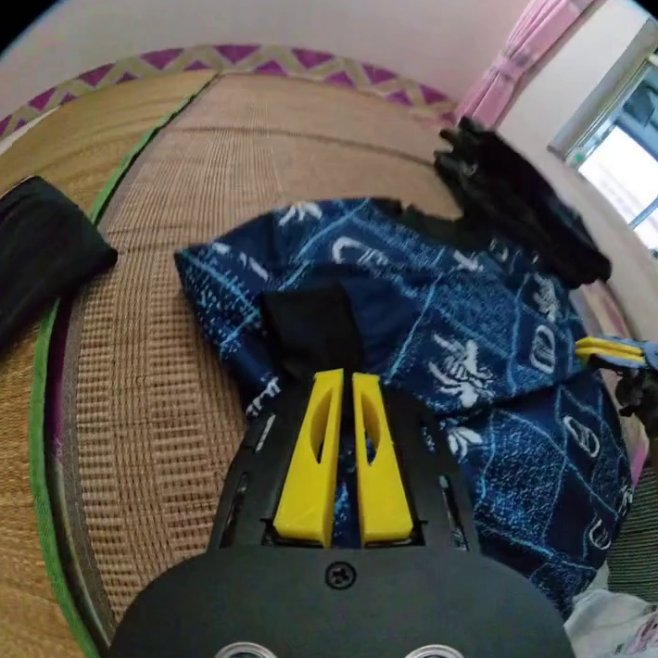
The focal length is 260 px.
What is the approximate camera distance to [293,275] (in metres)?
0.268

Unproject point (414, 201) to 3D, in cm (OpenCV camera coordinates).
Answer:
(16.7, -26.4, 48.9)

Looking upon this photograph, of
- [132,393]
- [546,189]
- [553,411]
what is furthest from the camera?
[546,189]

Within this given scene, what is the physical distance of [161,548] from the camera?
12.0 centimetres

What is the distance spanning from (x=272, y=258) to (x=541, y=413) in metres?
0.382

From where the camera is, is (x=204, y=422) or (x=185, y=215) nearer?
(x=204, y=422)

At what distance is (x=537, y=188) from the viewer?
42.7 centimetres

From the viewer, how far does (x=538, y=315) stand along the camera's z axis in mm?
378

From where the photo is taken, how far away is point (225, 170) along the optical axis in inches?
15.00

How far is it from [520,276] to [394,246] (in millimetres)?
277

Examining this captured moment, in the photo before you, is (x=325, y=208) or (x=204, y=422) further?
(x=325, y=208)

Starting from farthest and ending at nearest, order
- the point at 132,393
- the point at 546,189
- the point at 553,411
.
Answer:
the point at 546,189, the point at 553,411, the point at 132,393

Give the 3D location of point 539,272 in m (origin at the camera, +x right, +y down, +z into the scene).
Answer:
(0.490, -0.158, 0.493)

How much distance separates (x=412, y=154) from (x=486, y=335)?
2.275ft

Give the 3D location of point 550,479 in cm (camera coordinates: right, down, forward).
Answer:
(26.2, 16.6, 20.2)

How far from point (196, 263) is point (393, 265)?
227 millimetres

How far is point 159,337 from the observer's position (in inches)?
8.27

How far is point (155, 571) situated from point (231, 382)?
163mm

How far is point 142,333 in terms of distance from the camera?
20.7 cm

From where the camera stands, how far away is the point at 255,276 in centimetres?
24.6

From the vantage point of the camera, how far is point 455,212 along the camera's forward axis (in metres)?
0.524

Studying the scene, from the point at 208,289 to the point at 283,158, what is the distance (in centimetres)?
38.1
